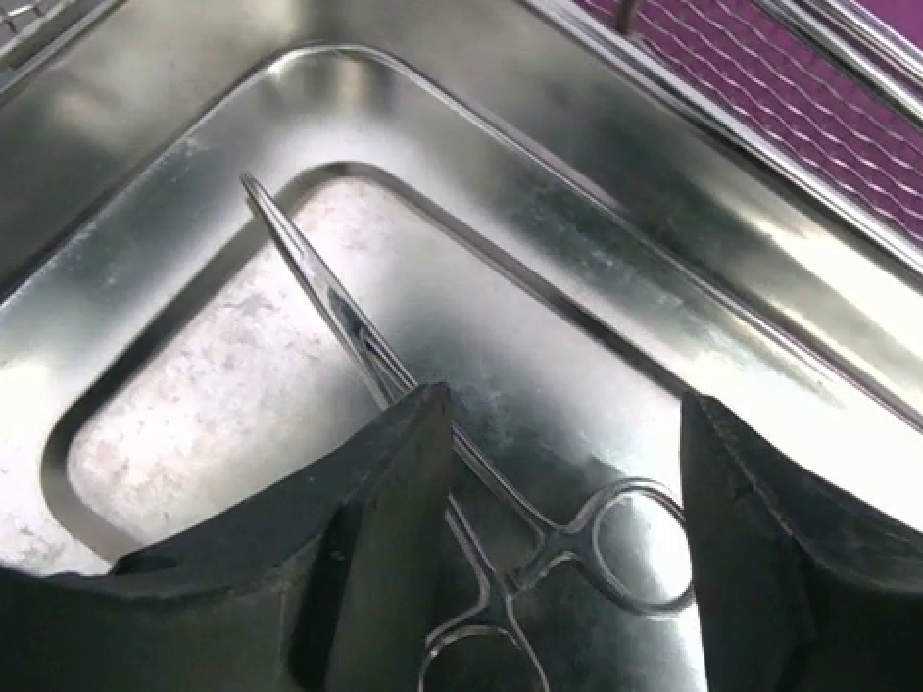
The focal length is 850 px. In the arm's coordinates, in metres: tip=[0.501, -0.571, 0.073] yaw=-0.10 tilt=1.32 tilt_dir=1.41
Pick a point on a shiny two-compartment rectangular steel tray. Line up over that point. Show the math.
Shiny two-compartment rectangular steel tray: pixel (53, 369)
Where the gripper would land: (531, 455)
Gap right in the picture ≈ -0.094 m
Gap up in the picture ≈ 0.012 m
Picture right, in the arm's axes = (cos(yaw), sin(yaw)) = (cos(-0.10), sin(-0.10)) = (0.995, -0.100)
Picture up, in the arm's axes = (-sin(yaw), cos(yaw)) = (0.100, 0.995)
Move = gap right × picture right + gap up × picture up = -0.094 × (0.995, -0.100) + 0.012 × (0.100, 0.995) = (-0.092, 0.021) m
Target = tip + move = (0.501, -0.571) + (-0.092, 0.021) = (0.409, -0.550) m
Length of the move = √((-0.092)² + 0.021²) = 0.094 m
Lined up to begin with (within 0.02 m)? 0.094 ≥ 0.02, so no
